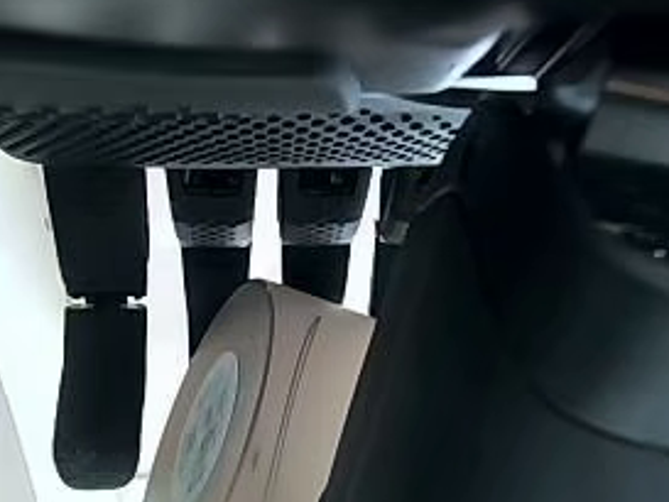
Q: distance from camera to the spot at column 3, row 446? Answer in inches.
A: 15.1 inches from the camera.
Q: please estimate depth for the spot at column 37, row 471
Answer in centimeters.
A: The depth is 39.5 centimeters.
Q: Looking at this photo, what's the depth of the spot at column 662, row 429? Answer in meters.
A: 0.056 meters or so.
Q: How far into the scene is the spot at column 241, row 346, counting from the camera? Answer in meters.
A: Roughly 0.132 meters from the viewpoint.
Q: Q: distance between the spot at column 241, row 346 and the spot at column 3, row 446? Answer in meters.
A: It's about 0.314 meters.
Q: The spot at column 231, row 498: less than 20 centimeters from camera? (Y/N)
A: Y
